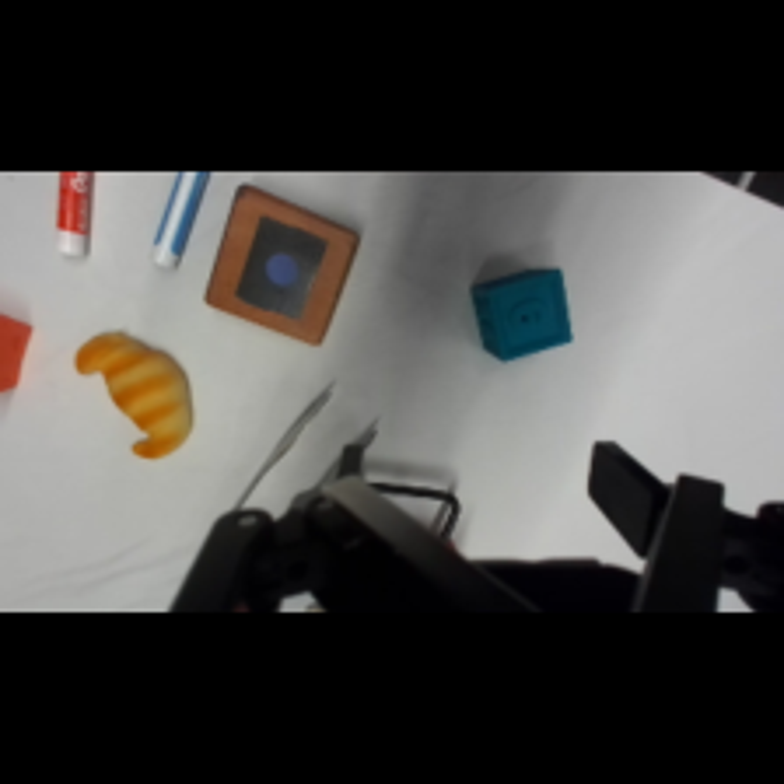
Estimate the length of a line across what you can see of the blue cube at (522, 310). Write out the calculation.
Real size ≈ 5.8 cm
Opposite edges: (515, 274), (531, 350)
Apparent size = √((531 - 515)² + (350 - 274)²) = 78 px
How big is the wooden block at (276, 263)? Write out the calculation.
Real size ≈ 8.8 cm
Opposite edges: (222, 243), (340, 287)
Apparent size = √((340 - 222)² + (287 - 243)²) = 126 px
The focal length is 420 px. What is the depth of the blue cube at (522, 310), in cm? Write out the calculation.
Depth = focal length · real size / apparent size = 420 · 5.8 / 78 = 31.2 cm
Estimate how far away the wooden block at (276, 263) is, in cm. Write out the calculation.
Depth = focal length · real size / apparent size = 420 · 8.8 / 126 = 29.3 cm
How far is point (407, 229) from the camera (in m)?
0.341
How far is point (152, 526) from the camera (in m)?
0.394
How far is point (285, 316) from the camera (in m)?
0.317
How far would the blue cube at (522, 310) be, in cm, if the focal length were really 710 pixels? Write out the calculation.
Depth = focal length · real size / apparent size = 710 · 5.8 / 78 = 52.8 cm
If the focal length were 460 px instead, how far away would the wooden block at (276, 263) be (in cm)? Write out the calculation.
Depth = focal length · real size / apparent size = 460 · 8.8 / 126 = 32.1 cm
